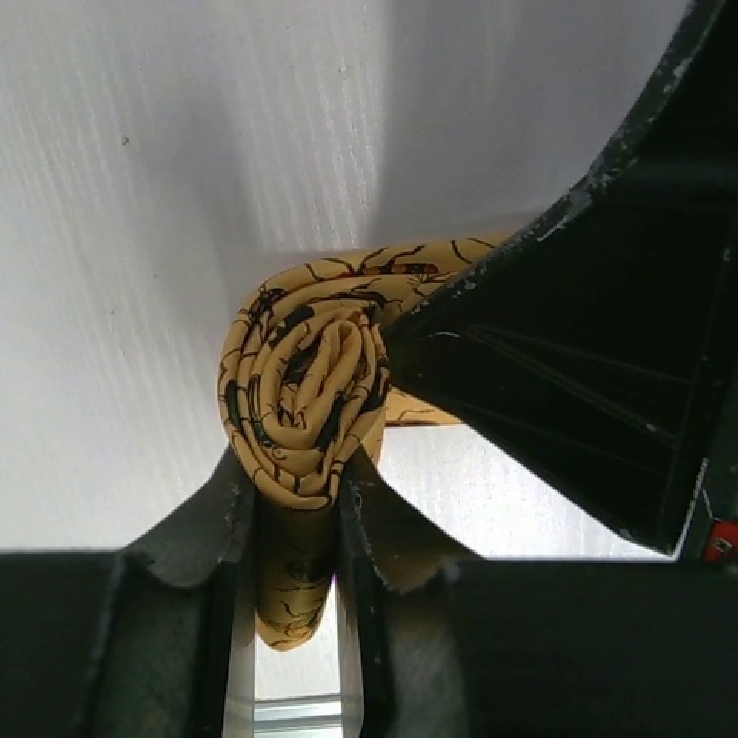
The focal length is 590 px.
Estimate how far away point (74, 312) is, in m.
0.151
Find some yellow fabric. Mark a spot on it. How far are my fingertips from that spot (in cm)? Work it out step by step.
Where the fingertips would meet: pixel (297, 446), depth: about 14.9 cm
Yellow fabric: pixel (305, 395), depth: about 11.0 cm
Forward = object depth - fingertip depth = 11.0 - 14.9 = -3.9 cm
Right of the fingertips: about 0.2 cm
Down from the fingertips: about -1.4 cm
Total distance = sqrt(forward^2 + right^2 + down^2) = sqrt((-3.9)^2 + 0.2^2 + (-1.4)^2) = 4.1 cm
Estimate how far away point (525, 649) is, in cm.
2.9
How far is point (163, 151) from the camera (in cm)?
13.2
